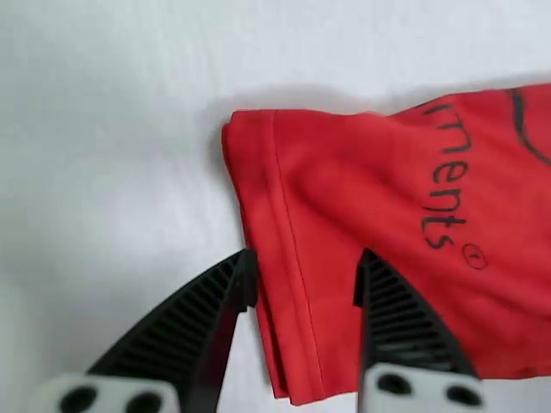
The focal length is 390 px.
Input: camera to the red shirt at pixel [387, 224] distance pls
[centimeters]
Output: 16.0 centimeters
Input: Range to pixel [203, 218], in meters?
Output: 0.169 meters
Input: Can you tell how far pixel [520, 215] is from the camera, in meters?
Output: 0.161 meters
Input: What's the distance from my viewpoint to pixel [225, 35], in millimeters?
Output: 137 millimeters
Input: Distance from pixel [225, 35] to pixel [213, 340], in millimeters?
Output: 101 millimeters
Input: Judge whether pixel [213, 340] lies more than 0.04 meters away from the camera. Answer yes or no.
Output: yes
